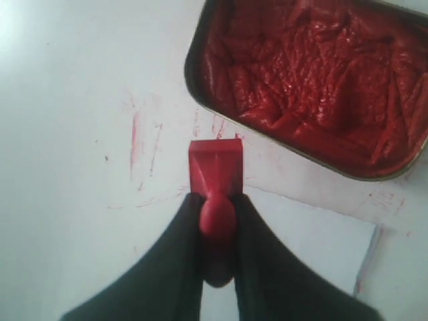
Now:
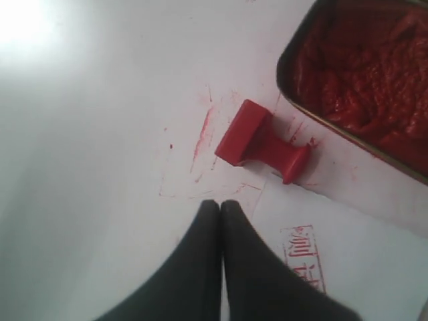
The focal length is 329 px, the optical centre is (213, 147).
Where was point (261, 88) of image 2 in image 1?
[179, 88]
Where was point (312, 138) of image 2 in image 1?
[236, 134]
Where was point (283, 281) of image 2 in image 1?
on the gripper
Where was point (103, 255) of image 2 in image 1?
[71, 268]
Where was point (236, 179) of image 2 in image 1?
[174, 182]
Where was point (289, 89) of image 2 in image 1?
[201, 91]
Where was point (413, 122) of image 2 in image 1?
[321, 109]
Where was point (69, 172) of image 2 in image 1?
[18, 197]
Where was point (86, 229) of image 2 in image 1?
[49, 247]
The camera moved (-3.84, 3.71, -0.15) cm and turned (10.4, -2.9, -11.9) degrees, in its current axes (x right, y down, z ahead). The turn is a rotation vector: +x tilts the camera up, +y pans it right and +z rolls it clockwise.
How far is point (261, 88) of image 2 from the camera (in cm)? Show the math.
Same point in image 1: (179, 88)
Lens distortion: small
Without the rotation = (179, 88) rotated by (-10.4, 2.9, 11.9) degrees = (203, 144)
Parallax in x = 203 - 261 = -58 px
Pixels from centre = 203 - 213 = -10 px
Depth = (focal length * move right - pixels from centre * move ahead) / parallax = (329 * (-3.84) - (-10) * (-0.15)) / (-58) = (-1263.36 - 1.5) / (-58) = -1264.86 / (-58) = 21.8 cm
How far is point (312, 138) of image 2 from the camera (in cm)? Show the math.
Same point in image 1: (236, 134)
Lens distortion: small
Without the rotation = (236, 134) rotated by (-10.4, 2.9, 11.9) degrees = (249, 201)
Parallax in x = 249 - 312 = -63 px
Pixels from centre = 249 - 213 = 36 px
Depth = (focal length * move right - pixels from centre * move ahead) / parallax = (329 * (-3.84) - 36 * (-0.15)) / (-63) = (-1263.36 - (-5.4)) / (-63) = -1257.96 / (-63) = 20.0 cm
